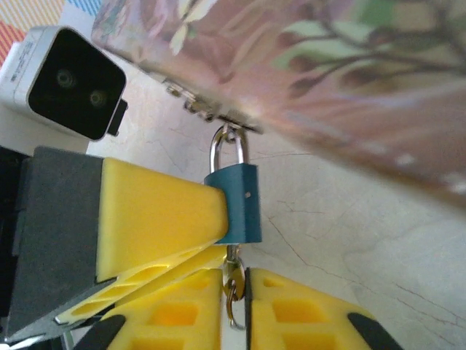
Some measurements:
tool-frame planar end effector move to the padlock at (237, 180) - Right: 0.1 cm / up: 3.2 cm.
gripper advance needed to reach the padlock at (237, 180) - 1.2 cm.
